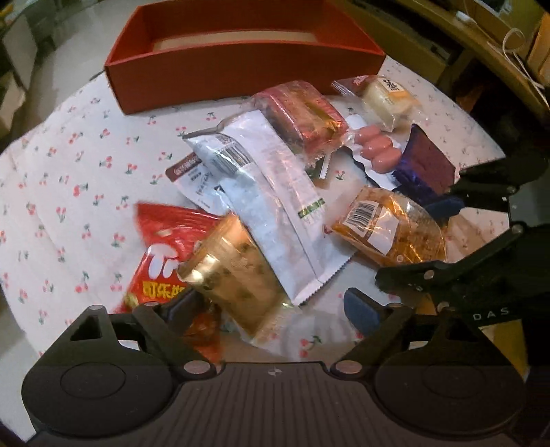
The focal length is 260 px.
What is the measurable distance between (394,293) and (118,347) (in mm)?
183

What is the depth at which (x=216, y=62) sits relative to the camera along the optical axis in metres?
0.194

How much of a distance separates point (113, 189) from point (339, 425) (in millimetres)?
223

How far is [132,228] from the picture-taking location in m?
0.176

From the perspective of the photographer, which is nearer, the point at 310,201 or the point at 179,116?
the point at 310,201

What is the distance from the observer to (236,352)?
0.156 metres

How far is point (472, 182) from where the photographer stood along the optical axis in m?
0.161

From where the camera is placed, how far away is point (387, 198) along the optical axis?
0.181 m

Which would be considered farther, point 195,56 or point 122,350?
point 195,56

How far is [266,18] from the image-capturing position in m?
0.291

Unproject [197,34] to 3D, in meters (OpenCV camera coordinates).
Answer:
(-0.115, -0.296, 0.288)

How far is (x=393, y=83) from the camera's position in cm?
23.0

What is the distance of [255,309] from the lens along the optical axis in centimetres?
14.9

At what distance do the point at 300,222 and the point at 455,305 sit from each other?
110 mm

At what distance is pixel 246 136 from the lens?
17.2cm

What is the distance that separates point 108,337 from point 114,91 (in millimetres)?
231

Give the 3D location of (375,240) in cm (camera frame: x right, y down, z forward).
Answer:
(6.8, 0.5, 16.6)

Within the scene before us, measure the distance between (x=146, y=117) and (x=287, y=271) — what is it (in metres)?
0.208

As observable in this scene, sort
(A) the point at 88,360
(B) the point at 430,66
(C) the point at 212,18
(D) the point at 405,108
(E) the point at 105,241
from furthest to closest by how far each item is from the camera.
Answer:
(B) the point at 430,66 → (C) the point at 212,18 → (D) the point at 405,108 → (E) the point at 105,241 → (A) the point at 88,360

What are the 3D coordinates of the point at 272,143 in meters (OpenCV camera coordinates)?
(-0.002, -0.065, 0.181)

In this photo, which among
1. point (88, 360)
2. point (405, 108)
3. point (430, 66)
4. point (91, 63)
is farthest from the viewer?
point (91, 63)

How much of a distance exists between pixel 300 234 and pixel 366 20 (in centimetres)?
48.1

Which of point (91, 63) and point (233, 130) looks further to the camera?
point (91, 63)
